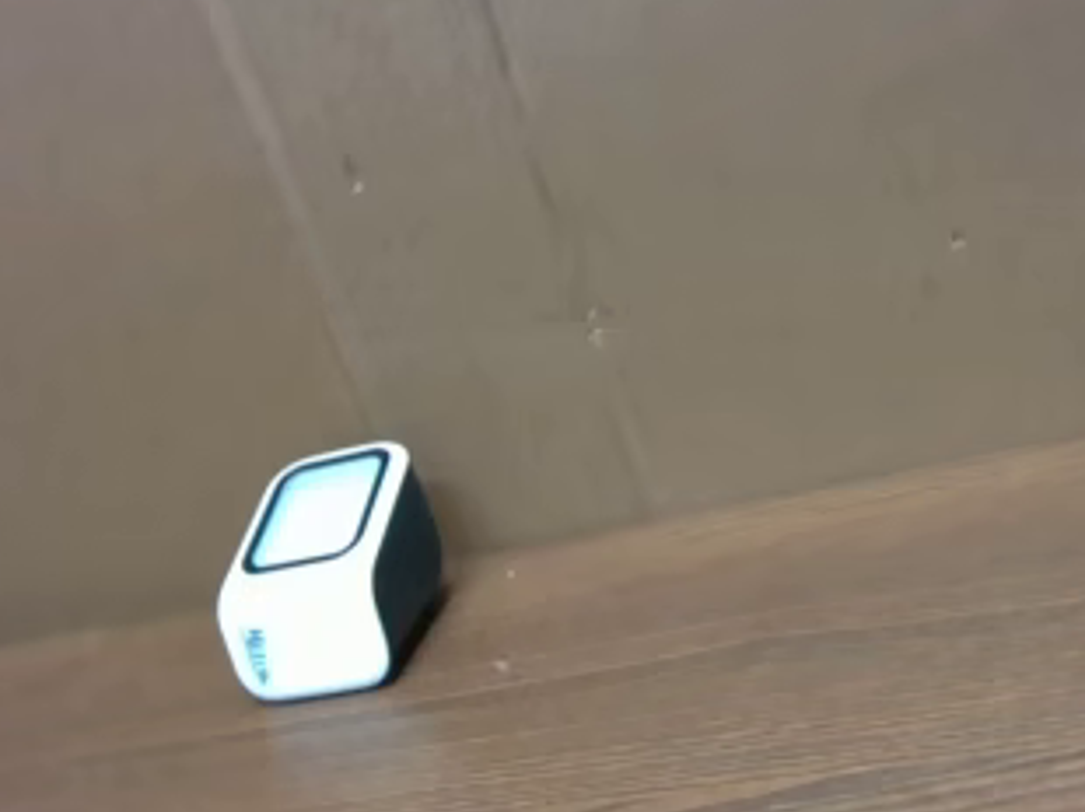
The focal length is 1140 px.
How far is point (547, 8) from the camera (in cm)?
54.8
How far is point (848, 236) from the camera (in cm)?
57.3
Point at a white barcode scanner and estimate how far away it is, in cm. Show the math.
Position in the image: (327, 600)
Edge pixels: (217, 596), (440, 552)
Size in pixels = sqrt((440 - 217)^2 + (596 - 552)^2) = 227 px
Physical size ≈ 11.8 cm
Distance = focal length * physical size / size in pixels = 1140 * 11.8 / 227 = 59.3 cm
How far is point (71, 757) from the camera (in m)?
0.601
